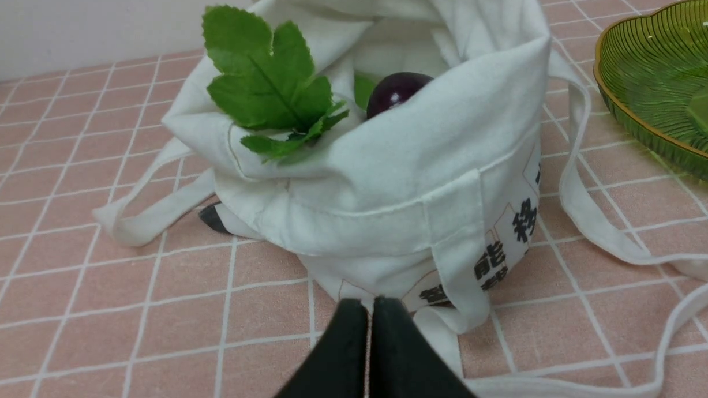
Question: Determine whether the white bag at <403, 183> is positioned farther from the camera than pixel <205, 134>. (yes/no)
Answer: No.

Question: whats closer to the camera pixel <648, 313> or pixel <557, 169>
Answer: pixel <648, 313>

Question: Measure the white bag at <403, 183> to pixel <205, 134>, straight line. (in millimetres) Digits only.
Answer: 91

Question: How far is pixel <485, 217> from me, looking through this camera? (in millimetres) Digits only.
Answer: 206

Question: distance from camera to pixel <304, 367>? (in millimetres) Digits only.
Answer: 86

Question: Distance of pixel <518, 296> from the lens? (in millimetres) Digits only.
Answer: 278

